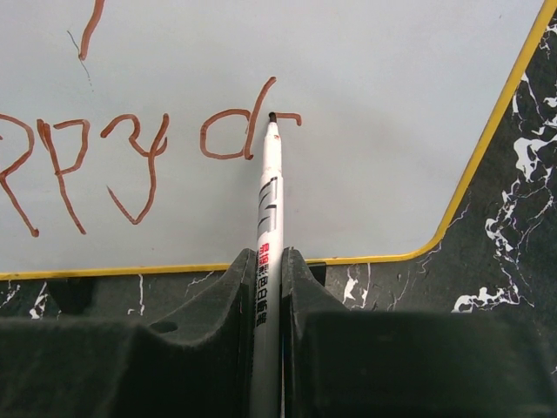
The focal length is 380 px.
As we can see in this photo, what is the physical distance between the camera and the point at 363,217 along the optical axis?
22.7 centimetres

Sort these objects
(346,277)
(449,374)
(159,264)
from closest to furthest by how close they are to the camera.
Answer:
(449,374)
(159,264)
(346,277)

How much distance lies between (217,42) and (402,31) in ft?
0.252

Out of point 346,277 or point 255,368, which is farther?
point 346,277

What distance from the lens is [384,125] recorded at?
0.185 meters

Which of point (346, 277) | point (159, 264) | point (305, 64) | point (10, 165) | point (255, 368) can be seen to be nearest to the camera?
point (255, 368)

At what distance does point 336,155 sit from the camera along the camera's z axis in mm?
195

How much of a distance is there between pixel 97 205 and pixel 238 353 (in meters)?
0.153

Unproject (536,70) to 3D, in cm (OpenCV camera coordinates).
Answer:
(23.7, -12.7, 33.8)

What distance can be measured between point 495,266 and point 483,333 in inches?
12.18

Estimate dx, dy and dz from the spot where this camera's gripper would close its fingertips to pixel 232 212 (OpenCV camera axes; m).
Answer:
(-0.023, -0.017, 0.067)

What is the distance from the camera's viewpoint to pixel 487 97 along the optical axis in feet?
0.582

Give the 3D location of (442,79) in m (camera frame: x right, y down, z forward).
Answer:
(0.075, -0.059, 0.170)

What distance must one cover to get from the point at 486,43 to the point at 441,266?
7.09 inches

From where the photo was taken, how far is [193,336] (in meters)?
0.068

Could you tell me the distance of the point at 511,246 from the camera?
301 mm

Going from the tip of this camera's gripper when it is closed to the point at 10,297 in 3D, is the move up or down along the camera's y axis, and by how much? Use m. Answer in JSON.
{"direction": "down", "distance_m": 0.040}

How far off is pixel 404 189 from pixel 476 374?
0.194 metres

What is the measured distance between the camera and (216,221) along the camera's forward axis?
0.723 ft

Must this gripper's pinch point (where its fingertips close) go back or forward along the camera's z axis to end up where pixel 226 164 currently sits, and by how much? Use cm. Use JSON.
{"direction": "forward", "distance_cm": 4.4}

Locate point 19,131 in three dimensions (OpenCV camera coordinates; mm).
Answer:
(-117, -35, 173)

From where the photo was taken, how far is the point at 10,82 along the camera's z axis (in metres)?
0.159

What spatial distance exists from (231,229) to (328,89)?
3.93 inches

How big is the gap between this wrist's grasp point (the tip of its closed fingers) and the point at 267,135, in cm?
5.8

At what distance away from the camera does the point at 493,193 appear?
30.8 cm

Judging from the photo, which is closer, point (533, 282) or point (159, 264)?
point (159, 264)
